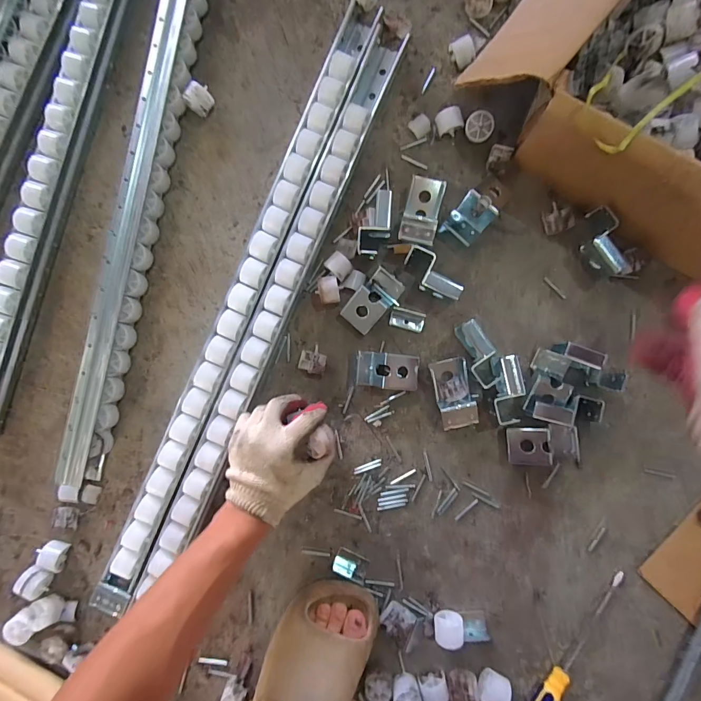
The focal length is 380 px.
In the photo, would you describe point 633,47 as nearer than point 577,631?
Yes

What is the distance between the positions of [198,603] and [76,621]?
312 millimetres

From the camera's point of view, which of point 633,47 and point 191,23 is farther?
point 191,23

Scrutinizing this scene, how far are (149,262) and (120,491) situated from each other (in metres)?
0.316

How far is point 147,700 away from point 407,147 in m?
0.638

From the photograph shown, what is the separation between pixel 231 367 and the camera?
1.584ft

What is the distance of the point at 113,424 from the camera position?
51.5cm

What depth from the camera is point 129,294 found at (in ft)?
1.637

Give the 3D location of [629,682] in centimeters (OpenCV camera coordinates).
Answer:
(35.1, 41.8, 48.5)

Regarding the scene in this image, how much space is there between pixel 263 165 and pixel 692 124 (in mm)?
502

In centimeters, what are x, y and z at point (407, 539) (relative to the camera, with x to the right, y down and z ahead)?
(7.5, 24.8, 50.5)

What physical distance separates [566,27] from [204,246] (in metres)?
0.492

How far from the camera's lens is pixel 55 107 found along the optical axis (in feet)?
1.641

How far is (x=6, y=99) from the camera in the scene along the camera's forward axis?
50.5 centimetres

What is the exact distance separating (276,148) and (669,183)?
462 mm

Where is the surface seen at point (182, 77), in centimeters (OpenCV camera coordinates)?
(-22.4, -36.3, 51.1)

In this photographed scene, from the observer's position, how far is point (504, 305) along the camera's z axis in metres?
0.506

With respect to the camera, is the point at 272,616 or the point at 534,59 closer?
the point at 534,59

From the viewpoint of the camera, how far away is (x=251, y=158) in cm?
52.7

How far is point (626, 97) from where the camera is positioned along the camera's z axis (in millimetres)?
434

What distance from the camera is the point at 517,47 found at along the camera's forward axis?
44.1 cm
